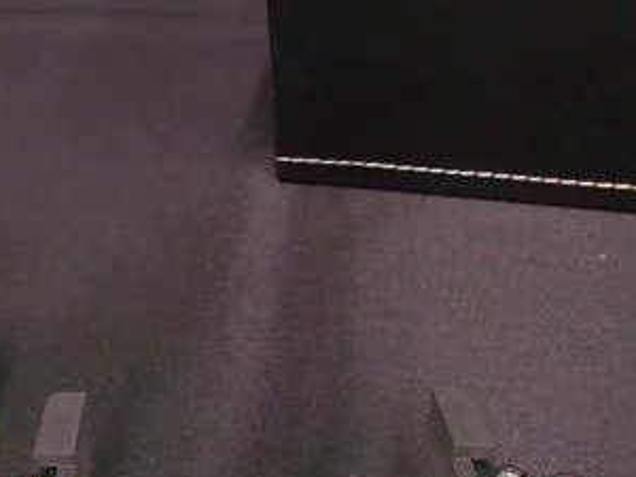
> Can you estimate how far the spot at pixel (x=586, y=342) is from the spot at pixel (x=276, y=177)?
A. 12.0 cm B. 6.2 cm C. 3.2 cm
A
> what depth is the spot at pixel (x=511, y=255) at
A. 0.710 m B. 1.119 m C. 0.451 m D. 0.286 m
D
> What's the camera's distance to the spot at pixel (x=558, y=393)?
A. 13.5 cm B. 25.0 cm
B
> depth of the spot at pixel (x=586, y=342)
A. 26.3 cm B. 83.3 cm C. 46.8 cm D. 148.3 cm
A
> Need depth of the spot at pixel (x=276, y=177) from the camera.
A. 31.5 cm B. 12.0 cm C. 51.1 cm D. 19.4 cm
A
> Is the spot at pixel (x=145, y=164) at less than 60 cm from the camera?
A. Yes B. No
A
